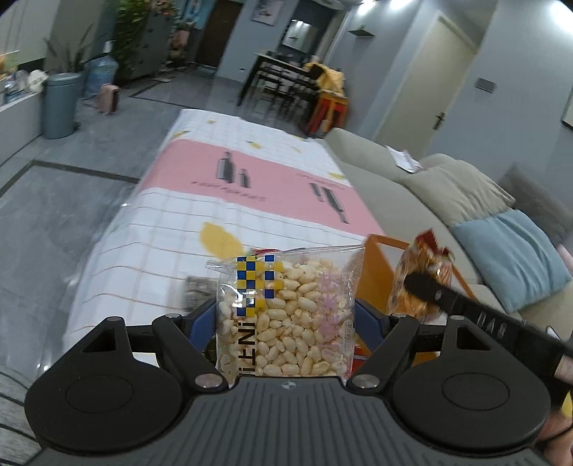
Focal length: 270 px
Of the surface at [260, 78] and the pink-and-white tablecloth at [250, 168], the one farther from the camera is the surface at [260, 78].
By my estimate, the surface at [497, 130] is 1.16 metres from the camera.
Between the surface at [299, 340] and the surface at [90, 180], the nearer to the camera turns out to be the surface at [299, 340].
The surface at [382, 82] lies at roughly 2.29 metres from the camera.
In the real scene, the pink-and-white tablecloth at [250, 168] and the surface at [122, 71] are separated by 2.69 metres, point to point.
A string stretched from the surface at [497, 130] to the surface at [382, 82] would measure 1.51 metres.
The distance from the camera to the surface at [141, 47] is 2.03 metres.
In camera coordinates, the surface at [122, 71] has a depth of 2.03 metres.
